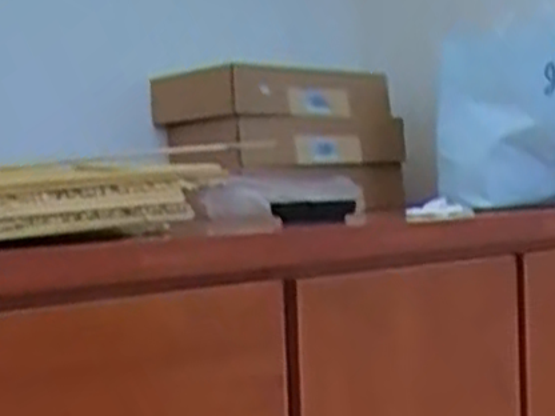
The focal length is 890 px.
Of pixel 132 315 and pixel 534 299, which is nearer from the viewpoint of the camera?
pixel 132 315

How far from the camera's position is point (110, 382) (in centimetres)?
75.0

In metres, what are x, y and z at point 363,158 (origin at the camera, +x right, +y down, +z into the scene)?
(0.149, -0.087, 1.547)

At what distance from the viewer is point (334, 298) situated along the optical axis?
36.19 inches

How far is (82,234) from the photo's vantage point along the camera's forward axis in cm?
74.6

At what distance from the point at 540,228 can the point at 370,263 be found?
0.329 metres

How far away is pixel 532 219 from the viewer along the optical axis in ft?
3.870

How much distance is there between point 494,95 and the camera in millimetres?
1350

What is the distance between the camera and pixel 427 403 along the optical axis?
3.217ft

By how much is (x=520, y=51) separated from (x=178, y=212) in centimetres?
74.5

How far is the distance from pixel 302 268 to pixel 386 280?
0.107m

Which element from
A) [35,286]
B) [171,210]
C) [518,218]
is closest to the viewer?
[35,286]

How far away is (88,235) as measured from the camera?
2.465 ft

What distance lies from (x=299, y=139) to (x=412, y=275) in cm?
56.8

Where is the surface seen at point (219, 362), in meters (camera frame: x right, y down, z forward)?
(-0.053, 0.142, 0.816)

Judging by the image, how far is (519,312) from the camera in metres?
1.123

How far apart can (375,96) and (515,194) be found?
352mm

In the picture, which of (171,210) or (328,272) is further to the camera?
(328,272)

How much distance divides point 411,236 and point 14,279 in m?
0.492

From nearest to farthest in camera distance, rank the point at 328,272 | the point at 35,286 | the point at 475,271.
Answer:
the point at 35,286 < the point at 328,272 < the point at 475,271

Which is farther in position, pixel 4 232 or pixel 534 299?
pixel 534 299

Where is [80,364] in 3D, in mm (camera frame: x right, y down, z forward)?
(-163, 130, 733)

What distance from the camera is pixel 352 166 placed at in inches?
59.31
